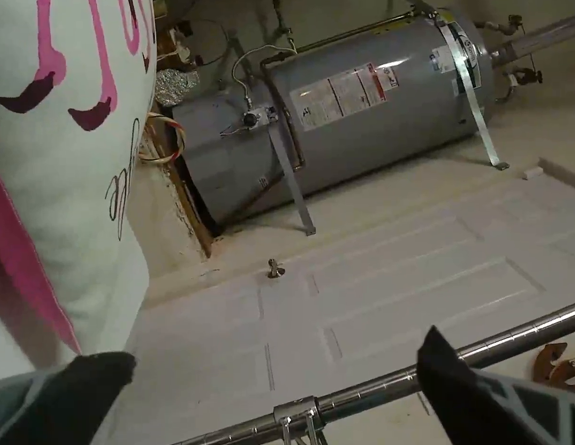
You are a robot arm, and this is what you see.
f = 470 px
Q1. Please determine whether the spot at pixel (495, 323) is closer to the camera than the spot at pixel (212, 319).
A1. yep

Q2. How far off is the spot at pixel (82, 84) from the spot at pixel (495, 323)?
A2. roughly 118 cm

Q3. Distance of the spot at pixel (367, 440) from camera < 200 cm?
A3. yep

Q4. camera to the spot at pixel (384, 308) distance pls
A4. roughly 140 cm

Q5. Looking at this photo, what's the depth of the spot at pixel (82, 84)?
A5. roughly 30 cm

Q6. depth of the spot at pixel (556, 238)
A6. roughly 143 cm

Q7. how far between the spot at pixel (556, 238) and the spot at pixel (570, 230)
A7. roughly 7 cm

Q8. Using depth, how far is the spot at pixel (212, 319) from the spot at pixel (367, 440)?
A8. roughly 84 cm

